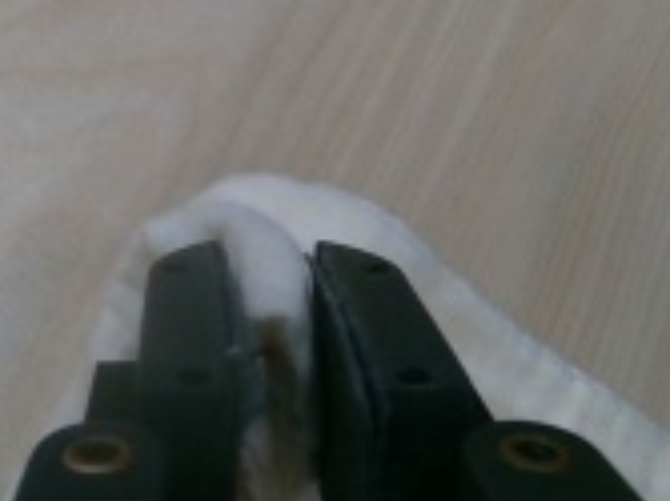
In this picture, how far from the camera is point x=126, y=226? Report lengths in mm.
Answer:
129 mm
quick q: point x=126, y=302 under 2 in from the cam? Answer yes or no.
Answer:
no
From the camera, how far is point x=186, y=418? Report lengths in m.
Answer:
0.073 m
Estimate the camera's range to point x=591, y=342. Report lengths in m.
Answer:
0.168 m
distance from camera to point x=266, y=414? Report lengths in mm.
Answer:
93 mm
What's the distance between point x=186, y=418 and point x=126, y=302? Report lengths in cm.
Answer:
4.8 cm
